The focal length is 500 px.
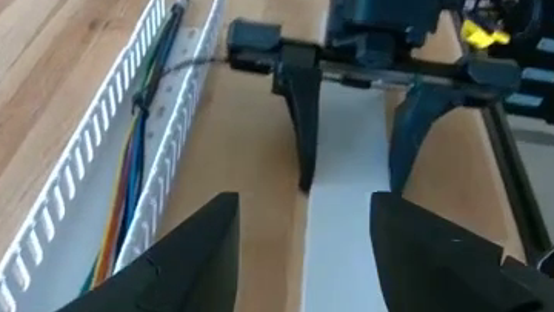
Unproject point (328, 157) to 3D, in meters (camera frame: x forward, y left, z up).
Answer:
(0.343, -0.035, -0.001)

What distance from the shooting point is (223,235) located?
0.08 metres

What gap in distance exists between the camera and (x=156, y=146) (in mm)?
325

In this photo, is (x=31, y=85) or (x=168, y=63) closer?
(x=31, y=85)

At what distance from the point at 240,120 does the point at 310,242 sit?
4.26 inches

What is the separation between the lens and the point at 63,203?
278 mm

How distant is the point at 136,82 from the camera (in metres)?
0.36

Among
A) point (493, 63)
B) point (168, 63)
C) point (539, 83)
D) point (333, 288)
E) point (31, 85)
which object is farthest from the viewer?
point (539, 83)

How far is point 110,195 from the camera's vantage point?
295 millimetres

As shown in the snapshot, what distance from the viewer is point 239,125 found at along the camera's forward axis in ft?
1.16

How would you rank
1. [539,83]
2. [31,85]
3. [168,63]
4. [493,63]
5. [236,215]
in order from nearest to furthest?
1. [236,215]
2. [493,63]
3. [31,85]
4. [168,63]
5. [539,83]

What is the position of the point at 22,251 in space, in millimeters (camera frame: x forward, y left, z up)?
(240, 124, -46)

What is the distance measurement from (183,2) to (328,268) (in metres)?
0.29

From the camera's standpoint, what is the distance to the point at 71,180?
28.6cm

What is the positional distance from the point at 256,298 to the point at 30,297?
11.3 cm

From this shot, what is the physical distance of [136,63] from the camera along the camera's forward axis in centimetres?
36.8

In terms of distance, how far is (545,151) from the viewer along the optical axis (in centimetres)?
170.0

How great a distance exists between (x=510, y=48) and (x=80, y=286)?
575 millimetres

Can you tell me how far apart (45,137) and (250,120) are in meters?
0.14

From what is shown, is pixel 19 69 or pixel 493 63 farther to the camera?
pixel 19 69

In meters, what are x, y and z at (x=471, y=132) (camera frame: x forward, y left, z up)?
(0.380, -0.146, 0.018)

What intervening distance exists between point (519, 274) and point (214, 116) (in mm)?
300

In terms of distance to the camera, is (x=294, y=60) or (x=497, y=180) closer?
(x=294, y=60)
